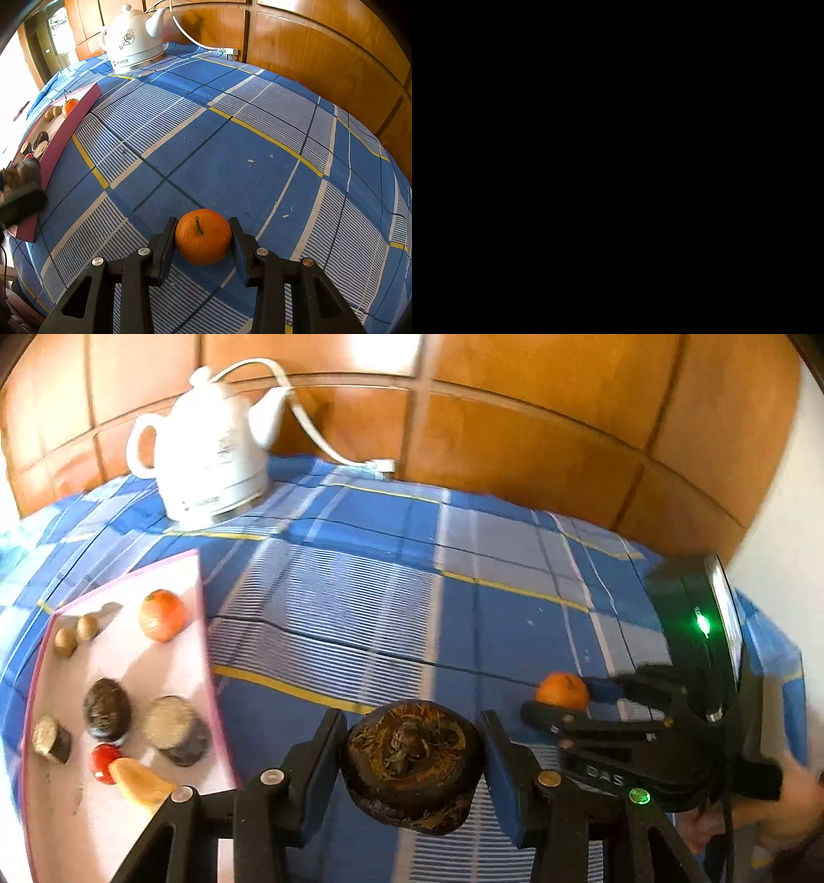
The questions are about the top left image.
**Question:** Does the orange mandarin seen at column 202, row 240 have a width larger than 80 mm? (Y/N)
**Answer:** N

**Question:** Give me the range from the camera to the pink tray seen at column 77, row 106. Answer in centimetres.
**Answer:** 17.7 cm

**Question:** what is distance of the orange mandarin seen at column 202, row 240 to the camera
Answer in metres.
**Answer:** 0.089 m

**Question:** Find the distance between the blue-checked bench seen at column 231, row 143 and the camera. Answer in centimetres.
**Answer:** 16.4 cm

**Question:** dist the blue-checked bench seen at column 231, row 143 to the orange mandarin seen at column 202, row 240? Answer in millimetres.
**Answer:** 109 mm

